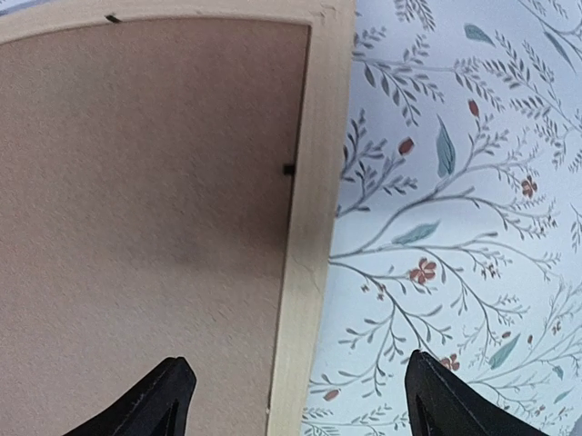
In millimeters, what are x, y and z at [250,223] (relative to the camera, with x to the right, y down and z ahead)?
(-18, 3, 130)

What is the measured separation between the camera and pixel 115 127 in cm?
12.0

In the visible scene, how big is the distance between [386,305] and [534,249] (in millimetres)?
112

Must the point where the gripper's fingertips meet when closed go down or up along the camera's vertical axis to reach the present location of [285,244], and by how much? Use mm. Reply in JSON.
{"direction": "up", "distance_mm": 40}

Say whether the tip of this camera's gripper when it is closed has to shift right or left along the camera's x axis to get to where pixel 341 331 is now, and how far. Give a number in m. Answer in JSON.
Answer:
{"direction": "right", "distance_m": 0.025}

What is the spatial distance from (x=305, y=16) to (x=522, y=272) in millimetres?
197

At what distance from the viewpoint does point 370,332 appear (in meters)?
0.16

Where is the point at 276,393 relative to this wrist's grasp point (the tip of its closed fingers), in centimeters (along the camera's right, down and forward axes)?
(-0.9, 3.8, 4.7)

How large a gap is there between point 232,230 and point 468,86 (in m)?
0.15

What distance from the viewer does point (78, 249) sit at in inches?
5.05

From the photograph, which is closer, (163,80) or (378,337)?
(163,80)

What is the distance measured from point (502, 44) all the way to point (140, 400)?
0.24 m

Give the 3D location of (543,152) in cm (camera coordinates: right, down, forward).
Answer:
(16.2, -4.2, 15.2)

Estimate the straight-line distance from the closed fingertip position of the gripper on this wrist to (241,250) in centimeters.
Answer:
5.9

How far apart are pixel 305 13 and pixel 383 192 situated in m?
0.09

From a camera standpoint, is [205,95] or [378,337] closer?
[205,95]

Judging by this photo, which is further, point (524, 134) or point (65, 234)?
point (524, 134)

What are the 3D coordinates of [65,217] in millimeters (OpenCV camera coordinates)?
(-113, 0, 125)

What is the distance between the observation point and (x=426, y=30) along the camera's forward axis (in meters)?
0.14

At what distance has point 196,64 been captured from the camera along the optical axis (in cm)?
11.8

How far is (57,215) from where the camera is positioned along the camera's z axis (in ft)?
0.41

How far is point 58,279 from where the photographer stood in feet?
0.43

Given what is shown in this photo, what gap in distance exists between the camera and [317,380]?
0.548ft

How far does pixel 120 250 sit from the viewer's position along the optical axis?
129mm

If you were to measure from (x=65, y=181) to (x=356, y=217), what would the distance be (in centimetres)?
14.7
